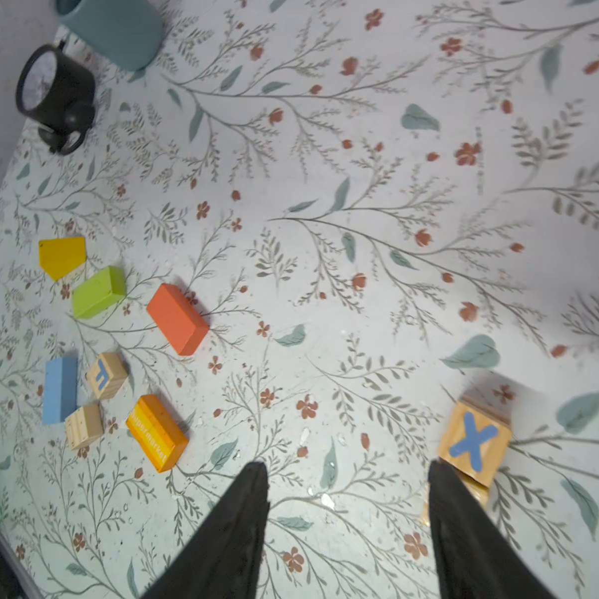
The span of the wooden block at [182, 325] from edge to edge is 0.033 m.
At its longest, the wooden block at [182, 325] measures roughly 0.063 m.
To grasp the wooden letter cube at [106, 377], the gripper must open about 0.036 m.
